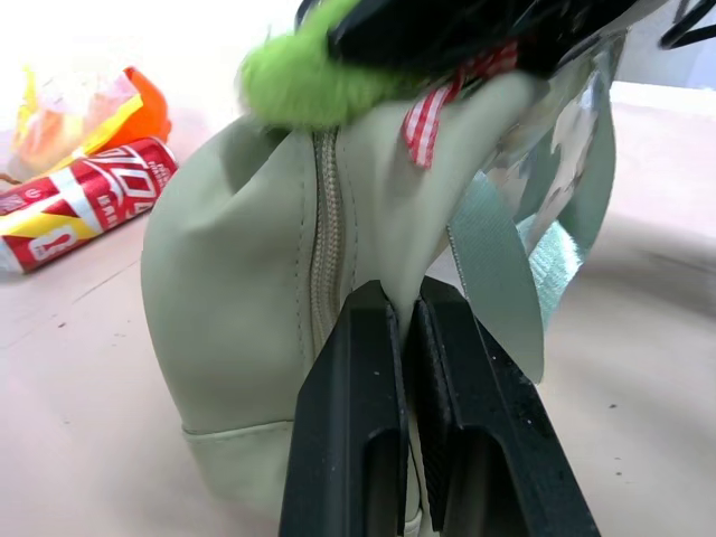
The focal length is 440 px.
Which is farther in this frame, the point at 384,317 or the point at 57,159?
the point at 57,159

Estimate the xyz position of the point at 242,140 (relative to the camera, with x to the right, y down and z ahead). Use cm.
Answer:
(-3.1, -3.5, 11.9)

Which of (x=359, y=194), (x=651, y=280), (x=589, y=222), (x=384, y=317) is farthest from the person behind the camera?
(x=651, y=280)

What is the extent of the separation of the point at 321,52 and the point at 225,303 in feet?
0.216

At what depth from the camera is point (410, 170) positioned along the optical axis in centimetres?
9.4

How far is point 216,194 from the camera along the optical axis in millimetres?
116

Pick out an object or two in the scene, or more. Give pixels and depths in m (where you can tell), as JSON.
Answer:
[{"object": "red-and-white cord", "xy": [426, 113]}, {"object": "green plush keychain", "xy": [295, 83], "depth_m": 0.100}]

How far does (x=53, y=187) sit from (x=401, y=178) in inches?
12.45

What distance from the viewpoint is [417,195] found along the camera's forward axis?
0.092m

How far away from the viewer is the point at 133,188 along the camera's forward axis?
34.4cm

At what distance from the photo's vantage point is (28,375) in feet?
0.797

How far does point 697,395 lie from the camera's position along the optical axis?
0.211 m

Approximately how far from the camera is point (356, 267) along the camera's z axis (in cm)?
10.6

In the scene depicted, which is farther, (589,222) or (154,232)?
(589,222)

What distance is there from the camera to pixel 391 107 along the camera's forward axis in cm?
10.2

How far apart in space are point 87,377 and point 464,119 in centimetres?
24.1

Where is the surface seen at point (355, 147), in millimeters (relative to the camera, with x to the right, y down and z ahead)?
(-1, -28, 102)

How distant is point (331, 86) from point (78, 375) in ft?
0.745
